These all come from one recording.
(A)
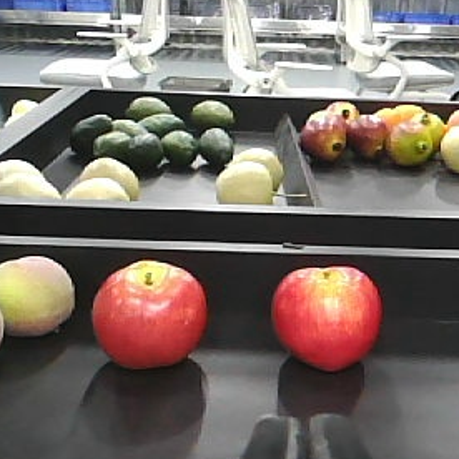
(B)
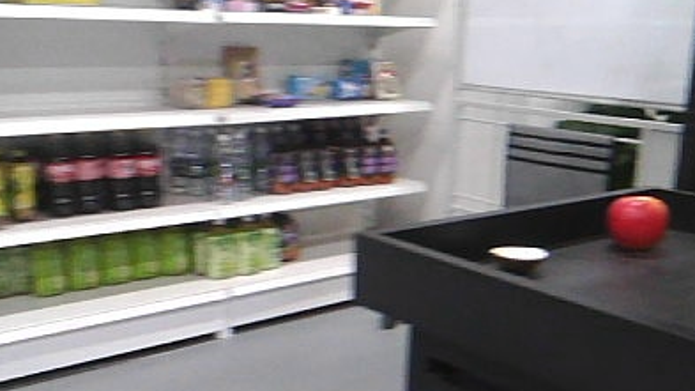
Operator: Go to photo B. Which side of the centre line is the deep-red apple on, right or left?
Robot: right
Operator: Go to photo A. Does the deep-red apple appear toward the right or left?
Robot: right
